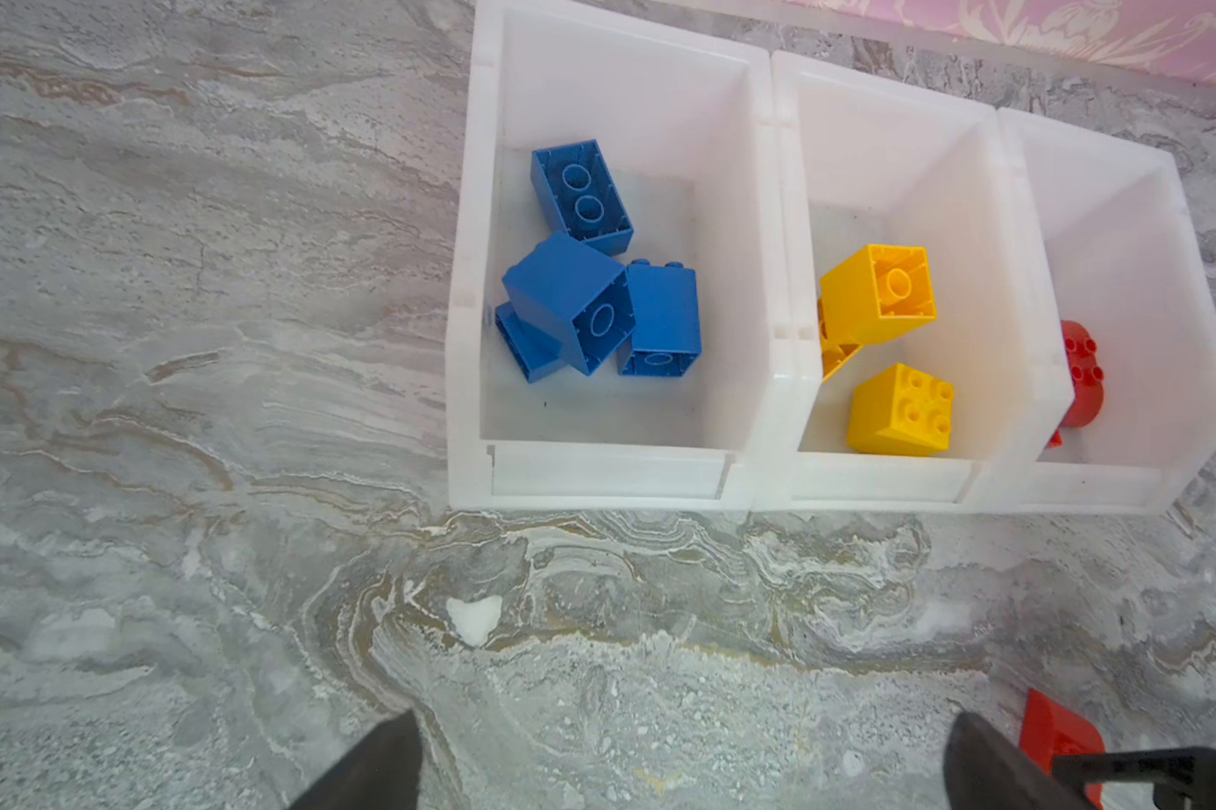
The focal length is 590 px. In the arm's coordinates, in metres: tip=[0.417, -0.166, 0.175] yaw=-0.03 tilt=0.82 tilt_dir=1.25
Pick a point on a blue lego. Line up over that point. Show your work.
Blue lego: pixel (569, 293)
Spot straight below the gripper: (557, 666)
Error right in the picture ≈ -0.010 m, after correcting for the viewing angle (in raw pixels, the point is right of the landing spot)
Error up in the picture ≈ 0.127 m
Picture right, in the arm's axes = (cos(yaw), sin(yaw)) = (cos(-0.03), sin(-0.03)) = (1.000, -0.030)
Picture up, in the arm's axes = (-sin(yaw), cos(yaw)) = (0.030, 1.000)
Move = error right × picture right + error up × picture up = -0.010 × (1.000, -0.030) + 0.127 × (0.030, 1.000) = (-0.006, 0.127) m
Goal = tip + move = (0.417, -0.166) + (-0.006, 0.127) = (0.411, -0.039) m
Distance to move = √((-0.006)² + 0.127²) = 0.127 m
Lined up to begin with (within 0.02 m)? 0.127 ≥ 0.02, so no
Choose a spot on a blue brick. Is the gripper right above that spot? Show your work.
Blue brick: pixel (534, 351)
Spot straight below the gripper: (557, 666)
Error right in the picture ≈ -0.019 m
Error up in the picture ≈ 0.119 m
Picture right, in the arm's axes = (cos(yaw), sin(yaw)) = (cos(-0.03), sin(-0.03)) = (1.000, -0.030)
Picture up, in the arm's axes = (-sin(yaw), cos(yaw)) = (0.030, 1.000)
Move = error right × picture right + error up × picture up = -0.019 × (1.000, -0.030) + 0.119 × (0.030, 1.000) = (-0.015, 0.120) m
Goal = tip + move = (0.417, -0.166) + (-0.015, 0.120) = (0.402, -0.046) m
Distance to move = √((-0.015)² + 0.120²) = 0.121 m
Lined up (within 0.02 m)? 0.121 ≥ 0.02, so no
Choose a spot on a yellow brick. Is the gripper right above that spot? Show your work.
Yellow brick: pixel (902, 406)
Spot straight below the gripper: (557, 666)
Error right in the picture ≈ 0.144 m
Error up in the picture ≈ 0.103 m
Picture right, in the arm's axes = (cos(yaw), sin(yaw)) = (cos(-0.03), sin(-0.03)) = (1.000, -0.030)
Picture up, in the arm's axes = (-sin(yaw), cos(yaw)) = (0.030, 1.000)
Move = error right × picture right + error up × picture up = 0.144 × (1.000, -0.030) + 0.103 × (0.030, 1.000) = (0.147, 0.099) m
Goal = tip + move = (0.417, -0.166) + (0.147, 0.099) = (0.564, -0.067) m
Distance to move = √(0.147² + 0.099²) = 0.177 m
Lined up (within 0.02 m)? 0.177 ≥ 0.02, so no
